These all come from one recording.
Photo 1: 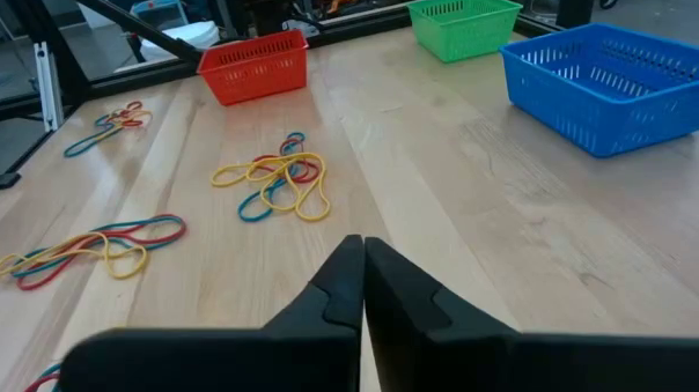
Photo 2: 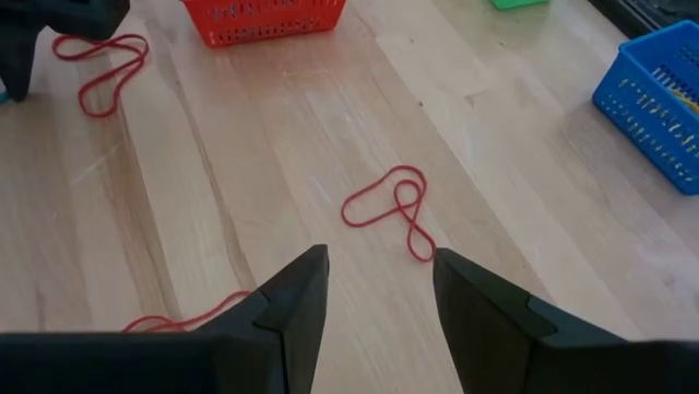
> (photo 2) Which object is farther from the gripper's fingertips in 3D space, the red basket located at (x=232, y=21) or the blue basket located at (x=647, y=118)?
the blue basket
